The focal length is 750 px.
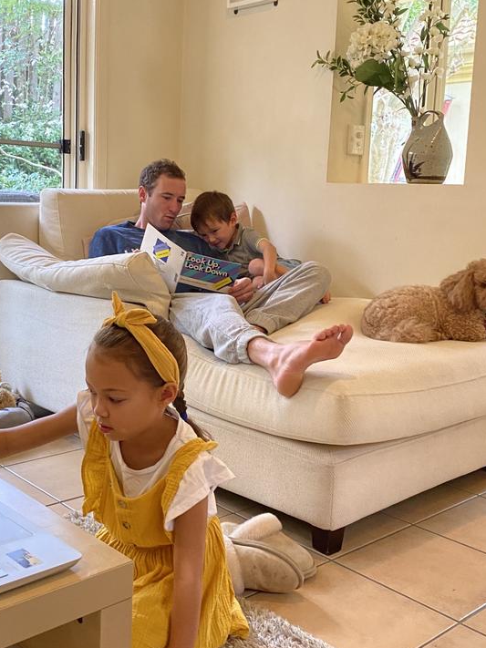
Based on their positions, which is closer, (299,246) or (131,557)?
(131,557)

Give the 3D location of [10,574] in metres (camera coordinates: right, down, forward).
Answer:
(-0.27, 0.30, 0.87)

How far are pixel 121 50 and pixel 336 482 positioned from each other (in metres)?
2.51

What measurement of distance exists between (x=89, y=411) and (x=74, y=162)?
248 centimetres

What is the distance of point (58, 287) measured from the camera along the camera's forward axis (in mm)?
2620

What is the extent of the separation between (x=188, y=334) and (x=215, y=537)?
1.11 m

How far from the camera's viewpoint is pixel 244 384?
2058mm

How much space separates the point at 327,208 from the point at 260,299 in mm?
729

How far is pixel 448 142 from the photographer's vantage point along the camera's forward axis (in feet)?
9.56

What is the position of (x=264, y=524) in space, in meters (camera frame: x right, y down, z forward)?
(0.05, 0.49, 1.81)

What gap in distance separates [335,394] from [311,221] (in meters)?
1.56

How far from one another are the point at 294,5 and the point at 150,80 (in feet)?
2.65

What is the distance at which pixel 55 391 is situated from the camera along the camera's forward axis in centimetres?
271

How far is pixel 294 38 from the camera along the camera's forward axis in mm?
3315

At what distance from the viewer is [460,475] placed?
2354mm

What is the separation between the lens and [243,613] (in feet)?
5.17

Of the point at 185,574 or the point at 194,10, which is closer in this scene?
the point at 185,574

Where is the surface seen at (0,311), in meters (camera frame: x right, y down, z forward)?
(-0.96, -0.05, 2.98)

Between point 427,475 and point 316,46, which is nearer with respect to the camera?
point 427,475

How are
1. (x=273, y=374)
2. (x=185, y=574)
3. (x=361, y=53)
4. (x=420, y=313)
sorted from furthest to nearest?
(x=361, y=53)
(x=420, y=313)
(x=273, y=374)
(x=185, y=574)

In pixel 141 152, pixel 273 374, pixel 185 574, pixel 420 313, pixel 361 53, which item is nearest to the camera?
pixel 185 574

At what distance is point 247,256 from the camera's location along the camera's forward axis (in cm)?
299

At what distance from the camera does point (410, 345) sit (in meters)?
2.31
